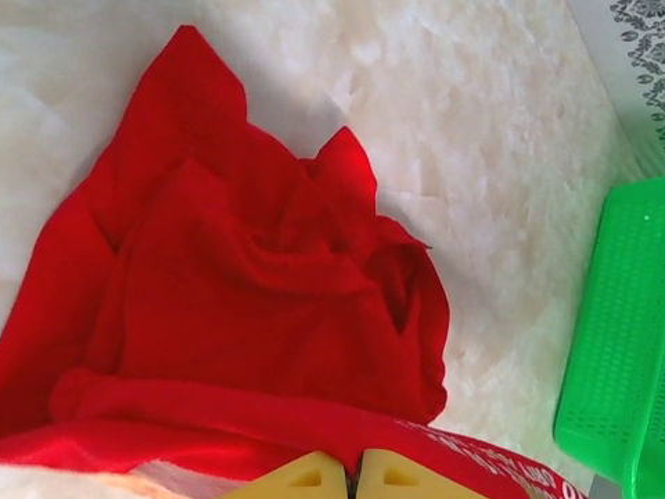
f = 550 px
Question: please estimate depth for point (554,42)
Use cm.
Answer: 50.6 cm

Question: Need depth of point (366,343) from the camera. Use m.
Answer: 0.316 m

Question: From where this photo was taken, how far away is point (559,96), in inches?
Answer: 20.4 in

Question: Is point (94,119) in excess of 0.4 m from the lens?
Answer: no

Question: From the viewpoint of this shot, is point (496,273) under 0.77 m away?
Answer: yes

